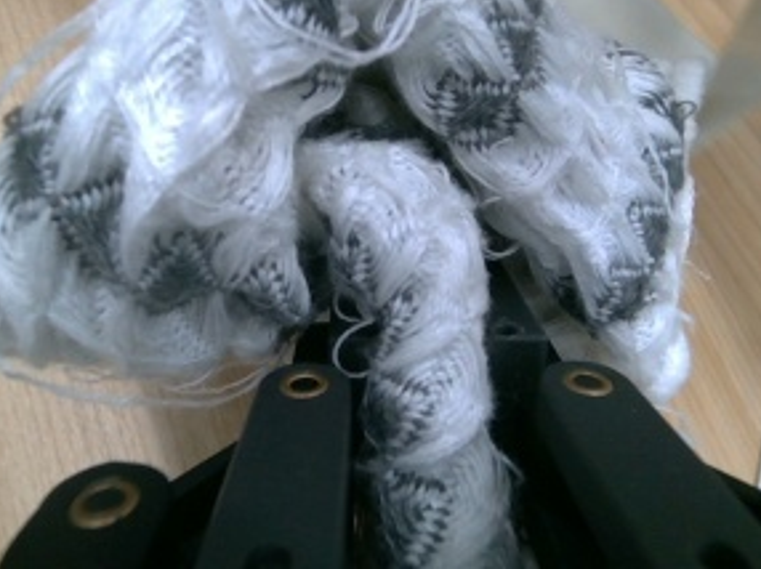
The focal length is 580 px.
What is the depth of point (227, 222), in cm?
6.7
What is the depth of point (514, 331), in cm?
7.7
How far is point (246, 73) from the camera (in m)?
0.06
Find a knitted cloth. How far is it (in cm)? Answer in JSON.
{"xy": [312, 73], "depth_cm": 6.6}
